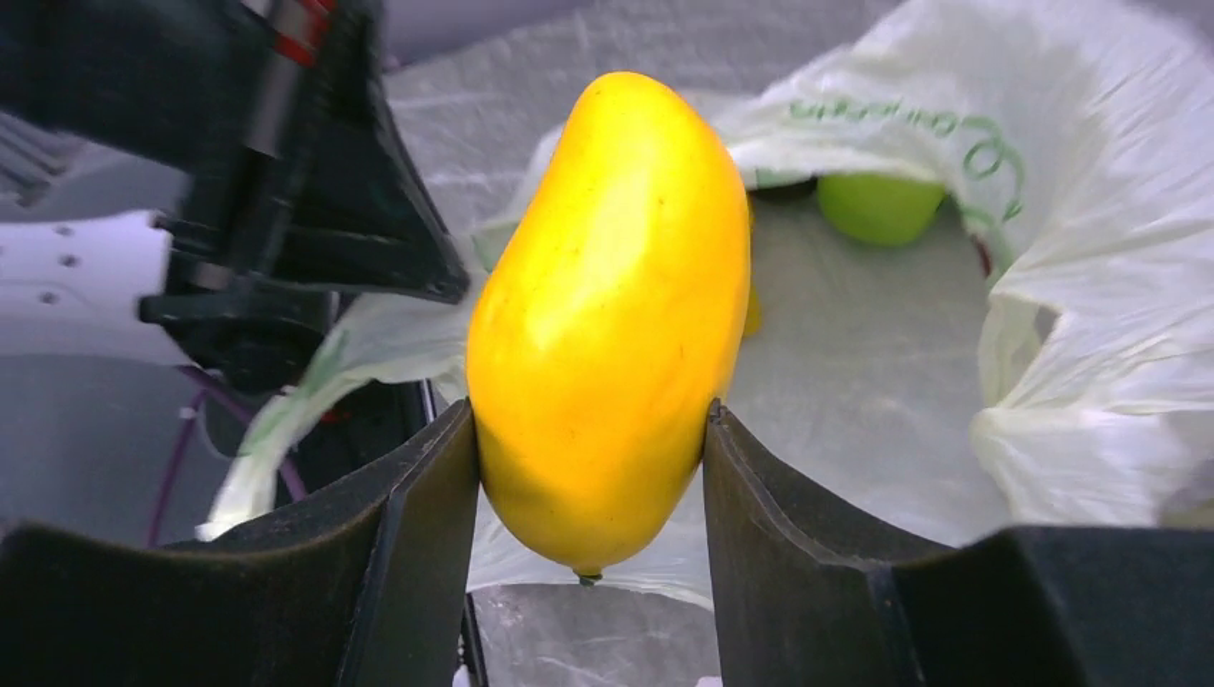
For this photo, is the plastic bag or the bright green fruit @ 876,208 closer to the camera? the plastic bag
depth from camera for the yellow oblong fake fruit @ 609,315 4.9 inches
Width of the yellow oblong fake fruit @ 609,315 please. 2.3 inches
